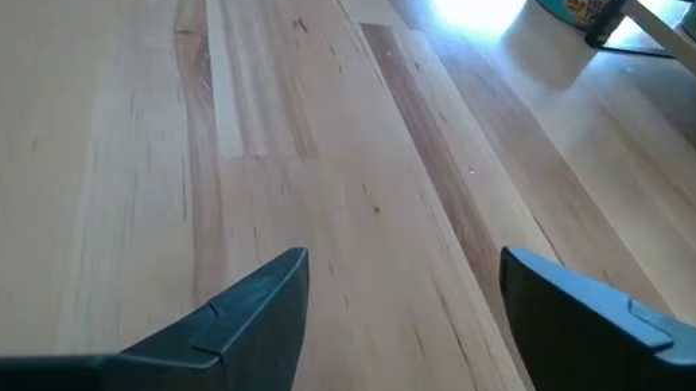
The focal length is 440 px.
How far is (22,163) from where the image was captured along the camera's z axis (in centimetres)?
14.5

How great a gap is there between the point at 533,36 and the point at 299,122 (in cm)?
22.6

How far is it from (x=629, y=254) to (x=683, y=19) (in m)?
0.21

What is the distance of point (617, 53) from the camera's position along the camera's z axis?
34.8cm

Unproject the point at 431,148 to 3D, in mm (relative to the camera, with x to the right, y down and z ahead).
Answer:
(40, -22, 204)

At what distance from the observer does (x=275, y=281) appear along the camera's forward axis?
0.279 ft

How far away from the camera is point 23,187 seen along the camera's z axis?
14.0 centimetres

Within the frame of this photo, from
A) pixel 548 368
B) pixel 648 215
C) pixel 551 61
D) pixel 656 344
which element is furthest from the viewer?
pixel 551 61

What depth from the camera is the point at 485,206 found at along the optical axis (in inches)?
7.41

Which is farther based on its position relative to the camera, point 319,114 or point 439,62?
point 439,62

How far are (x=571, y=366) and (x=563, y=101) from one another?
235 mm

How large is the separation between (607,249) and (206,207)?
0.17m

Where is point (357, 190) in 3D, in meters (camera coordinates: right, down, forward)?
(0.004, -0.002, 0.175)

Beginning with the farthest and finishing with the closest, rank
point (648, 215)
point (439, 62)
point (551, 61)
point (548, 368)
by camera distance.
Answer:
point (551, 61)
point (439, 62)
point (648, 215)
point (548, 368)

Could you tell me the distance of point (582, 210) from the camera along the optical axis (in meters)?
0.20

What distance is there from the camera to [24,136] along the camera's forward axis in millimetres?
152

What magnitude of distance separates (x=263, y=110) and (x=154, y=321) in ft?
0.33

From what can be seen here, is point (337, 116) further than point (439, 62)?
No

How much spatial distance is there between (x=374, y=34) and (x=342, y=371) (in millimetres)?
200

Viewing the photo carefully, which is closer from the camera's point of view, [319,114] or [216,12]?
[319,114]

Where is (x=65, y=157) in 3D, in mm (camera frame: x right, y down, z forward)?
(-95, -13, 150)

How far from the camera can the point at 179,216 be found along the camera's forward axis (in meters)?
0.15

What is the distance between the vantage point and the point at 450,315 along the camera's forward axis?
149 millimetres
